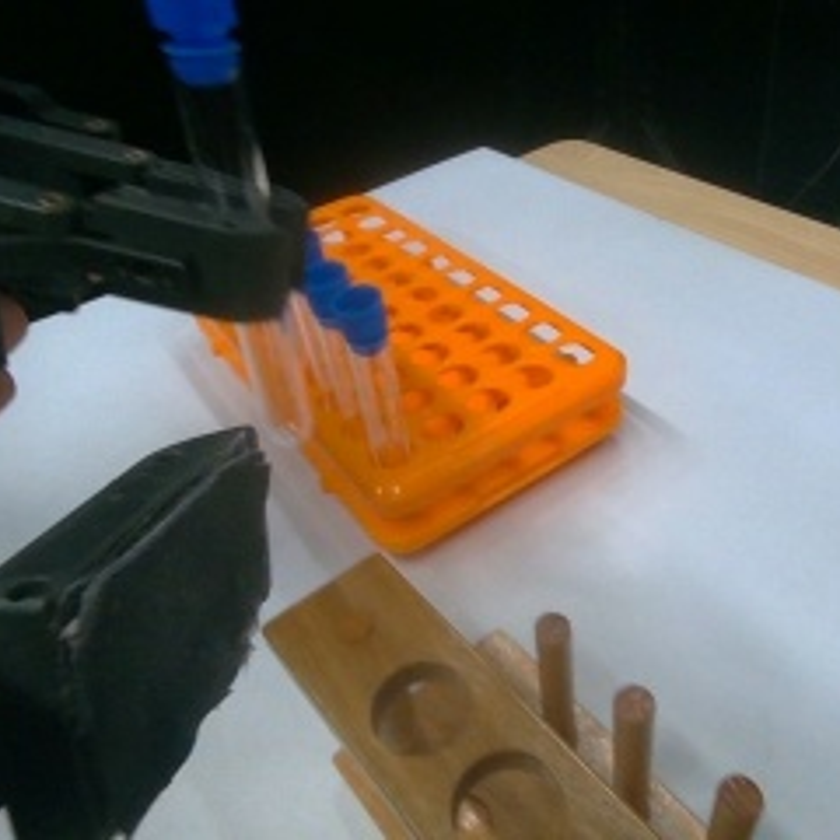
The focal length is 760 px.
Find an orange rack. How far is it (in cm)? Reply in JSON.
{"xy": [512, 376], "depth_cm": 31.8}
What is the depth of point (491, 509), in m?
0.33
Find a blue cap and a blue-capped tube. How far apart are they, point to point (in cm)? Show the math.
Blue cap: pixel (211, 64), depth ≈ 15.1 cm
Blue-capped tube: pixel (358, 306), depth ≈ 24.4 cm
Gap in the image plane ≈ 3.5 cm
Depth gap = 24.4 - 15.1 = 9.3 cm
Distance = √(gap in the image plane² + depth gap²) = √(3.5² + 9.3²) = 9.9 cm
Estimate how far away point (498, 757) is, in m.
0.16
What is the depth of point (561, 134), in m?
1.60
